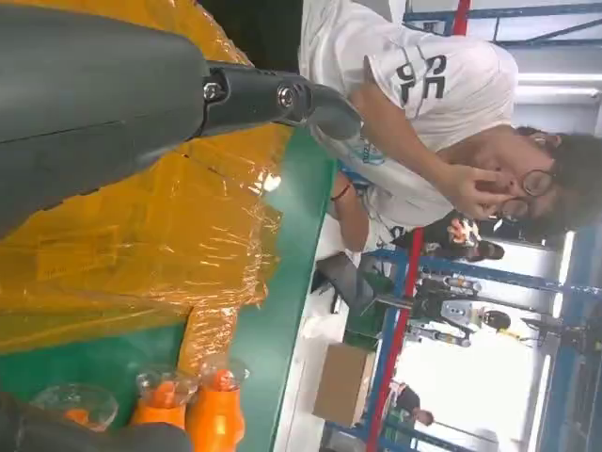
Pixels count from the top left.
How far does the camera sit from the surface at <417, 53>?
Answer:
About 79.1 cm.
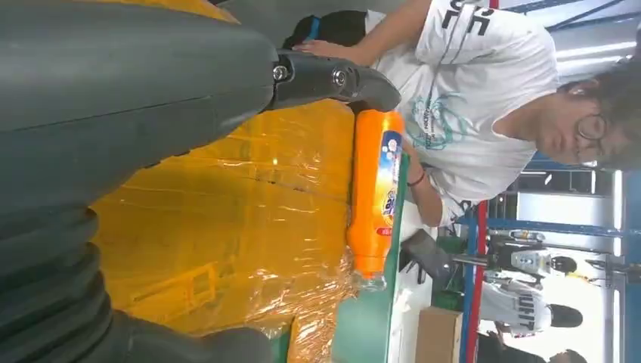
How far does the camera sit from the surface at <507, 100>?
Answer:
About 68.8 cm.
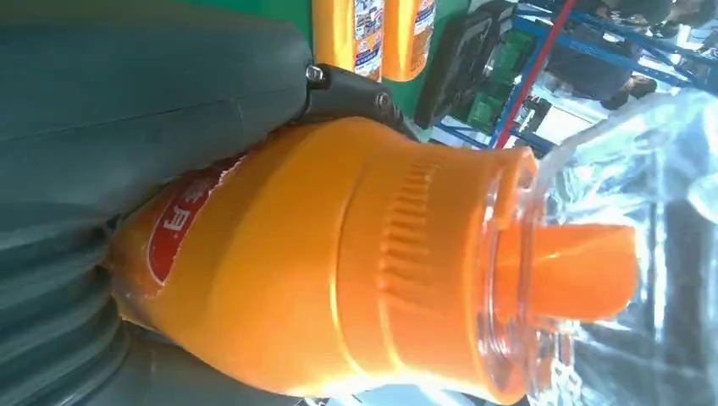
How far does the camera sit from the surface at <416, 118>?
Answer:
About 88.9 cm.
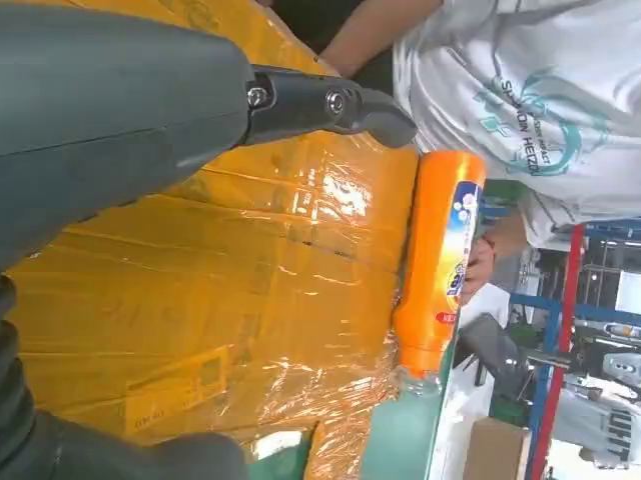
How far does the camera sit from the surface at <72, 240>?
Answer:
About 19.1 cm.
